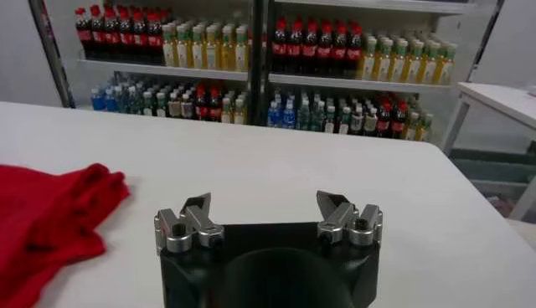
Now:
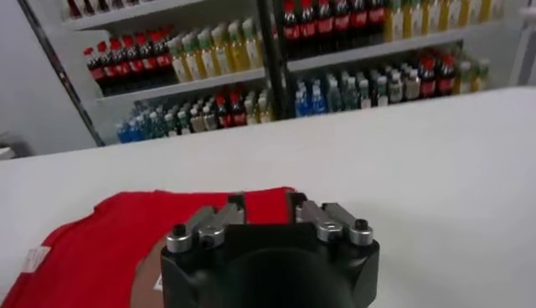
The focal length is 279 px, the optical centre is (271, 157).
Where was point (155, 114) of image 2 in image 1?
[134, 88]
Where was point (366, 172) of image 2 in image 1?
[303, 178]
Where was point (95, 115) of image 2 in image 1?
[72, 75]
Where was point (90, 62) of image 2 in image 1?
[80, 22]
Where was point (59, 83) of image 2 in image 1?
[37, 33]
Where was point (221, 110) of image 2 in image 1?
[199, 100]
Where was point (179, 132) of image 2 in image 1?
[154, 112]
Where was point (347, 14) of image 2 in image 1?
[329, 46]
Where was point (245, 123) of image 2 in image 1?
[220, 118]
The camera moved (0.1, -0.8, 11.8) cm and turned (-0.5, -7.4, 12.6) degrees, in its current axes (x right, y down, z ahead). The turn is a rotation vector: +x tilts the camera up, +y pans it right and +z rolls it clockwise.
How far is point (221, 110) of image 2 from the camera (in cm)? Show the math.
Same point in image 1: (199, 100)
Lens distortion: small
Corrected for the turn = (199, 100) rotated by (0.5, 7.4, -12.6) degrees = (225, 112)
Parallax in x = 225 - 221 = 4 px, too small to triangulate
Estimated depth: about 138.9 cm
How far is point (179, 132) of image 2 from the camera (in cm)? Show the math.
Same point in image 1: (154, 112)
Lens distortion: small
Corrected for the turn = (154, 112) rotated by (0.5, 7.4, -12.6) degrees = (187, 133)
Parallax in x = 187 - 179 = 8 px, too small to triangulate
Estimated depth: about 148.8 cm
